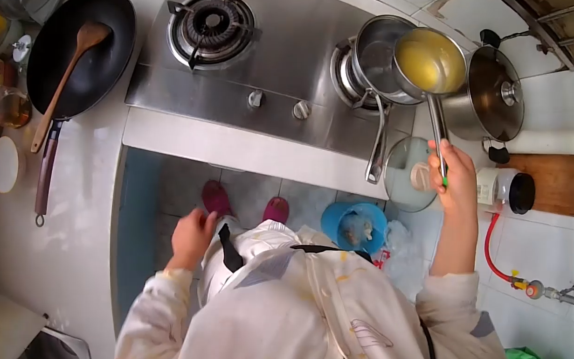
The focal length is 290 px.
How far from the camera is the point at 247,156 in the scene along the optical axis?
616mm

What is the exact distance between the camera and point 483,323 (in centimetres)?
29.6

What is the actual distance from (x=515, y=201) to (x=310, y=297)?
2.108ft

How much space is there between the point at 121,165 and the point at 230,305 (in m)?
0.472

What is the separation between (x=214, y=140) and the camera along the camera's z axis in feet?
1.966

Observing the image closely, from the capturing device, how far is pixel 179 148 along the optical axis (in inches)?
23.07

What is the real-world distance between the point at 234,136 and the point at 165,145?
0.155 m

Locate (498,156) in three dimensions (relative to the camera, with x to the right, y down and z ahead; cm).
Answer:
(54.6, -6.8, 59.7)

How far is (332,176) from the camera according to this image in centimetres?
66.0

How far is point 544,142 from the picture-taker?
0.551 meters

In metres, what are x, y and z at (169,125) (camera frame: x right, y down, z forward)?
(-0.258, -0.117, 0.577)

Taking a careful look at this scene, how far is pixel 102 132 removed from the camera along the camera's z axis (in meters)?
0.547

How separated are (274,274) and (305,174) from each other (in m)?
0.330

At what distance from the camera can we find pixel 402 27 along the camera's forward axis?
520 millimetres

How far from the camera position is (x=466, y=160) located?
372 mm

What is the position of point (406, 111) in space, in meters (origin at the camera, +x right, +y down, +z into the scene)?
(0.310, -0.185, 0.698)

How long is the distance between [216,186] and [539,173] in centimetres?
129.3
